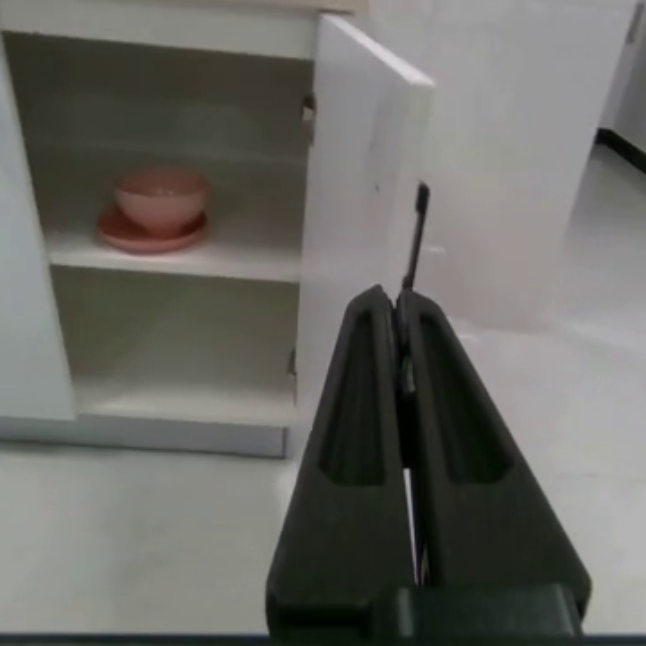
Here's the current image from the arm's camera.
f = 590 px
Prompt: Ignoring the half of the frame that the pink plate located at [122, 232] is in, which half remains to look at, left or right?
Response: Right.

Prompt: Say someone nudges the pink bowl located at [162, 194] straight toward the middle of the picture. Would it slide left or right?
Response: Right.

